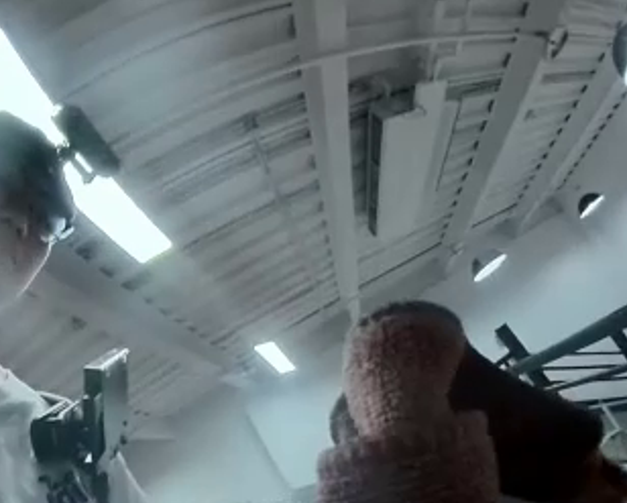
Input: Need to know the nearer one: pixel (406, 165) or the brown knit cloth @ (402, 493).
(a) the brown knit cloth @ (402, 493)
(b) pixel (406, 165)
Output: (a)
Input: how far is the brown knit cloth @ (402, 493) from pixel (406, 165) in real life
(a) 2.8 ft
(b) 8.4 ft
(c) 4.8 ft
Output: (b)
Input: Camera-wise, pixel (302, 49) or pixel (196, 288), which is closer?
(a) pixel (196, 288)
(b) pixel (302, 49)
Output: (b)
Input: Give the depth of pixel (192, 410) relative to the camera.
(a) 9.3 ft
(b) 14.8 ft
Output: (b)
